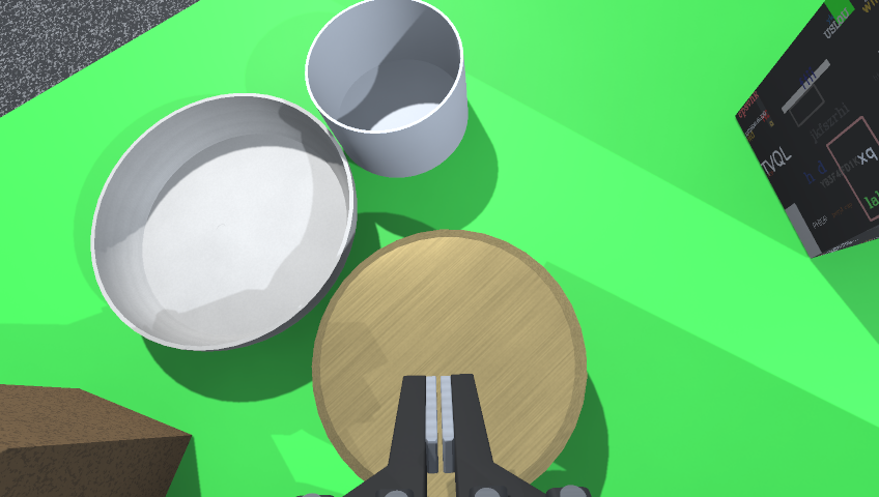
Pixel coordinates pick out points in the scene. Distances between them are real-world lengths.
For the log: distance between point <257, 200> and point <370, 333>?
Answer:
8.9 centimetres.
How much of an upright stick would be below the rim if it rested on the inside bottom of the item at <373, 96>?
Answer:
3.5 centimetres.
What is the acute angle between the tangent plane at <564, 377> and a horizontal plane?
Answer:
0°.
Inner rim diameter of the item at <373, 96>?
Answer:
5.6 centimetres.
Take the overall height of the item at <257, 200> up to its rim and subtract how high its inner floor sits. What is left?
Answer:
1.9 centimetres.
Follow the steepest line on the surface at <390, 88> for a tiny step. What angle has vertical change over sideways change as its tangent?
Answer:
0°.
